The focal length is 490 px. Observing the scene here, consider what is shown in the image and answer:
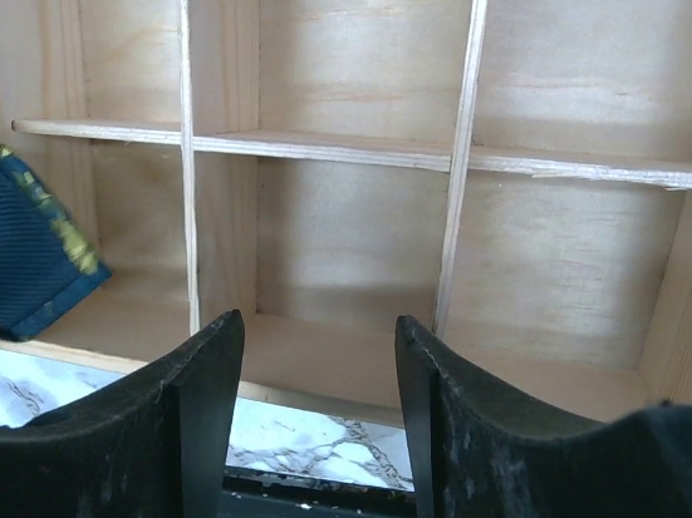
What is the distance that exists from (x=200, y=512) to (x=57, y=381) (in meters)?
0.185

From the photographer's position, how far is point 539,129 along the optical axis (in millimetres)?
165

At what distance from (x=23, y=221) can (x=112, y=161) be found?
0.050 meters

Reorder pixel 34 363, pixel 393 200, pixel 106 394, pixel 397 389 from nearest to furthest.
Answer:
pixel 106 394 → pixel 397 389 → pixel 393 200 → pixel 34 363

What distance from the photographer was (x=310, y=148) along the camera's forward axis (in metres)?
0.139

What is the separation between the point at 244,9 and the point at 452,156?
0.088m

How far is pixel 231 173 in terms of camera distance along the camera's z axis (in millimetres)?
166

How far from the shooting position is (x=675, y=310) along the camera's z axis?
16.0 cm

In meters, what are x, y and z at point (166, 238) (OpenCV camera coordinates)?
(-0.075, -0.008, 0.204)

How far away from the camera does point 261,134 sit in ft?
0.530

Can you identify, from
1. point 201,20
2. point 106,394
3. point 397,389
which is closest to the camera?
point 106,394

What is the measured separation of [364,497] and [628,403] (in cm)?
12.2

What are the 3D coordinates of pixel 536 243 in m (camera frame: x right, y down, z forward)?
(0.068, -0.005, 0.176)

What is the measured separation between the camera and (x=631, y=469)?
1.40 inches

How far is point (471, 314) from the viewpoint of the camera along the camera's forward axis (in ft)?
0.616

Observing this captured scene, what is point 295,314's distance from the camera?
0.652 feet

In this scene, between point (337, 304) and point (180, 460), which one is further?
point (337, 304)

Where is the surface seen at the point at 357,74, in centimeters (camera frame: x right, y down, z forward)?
(0.4, -6.5, 17.3)

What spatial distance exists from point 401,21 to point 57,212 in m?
0.133

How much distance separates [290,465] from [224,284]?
0.355 ft

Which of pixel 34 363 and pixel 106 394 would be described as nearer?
pixel 106 394

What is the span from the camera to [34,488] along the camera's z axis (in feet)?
0.165

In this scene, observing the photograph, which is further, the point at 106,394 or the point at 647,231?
the point at 647,231
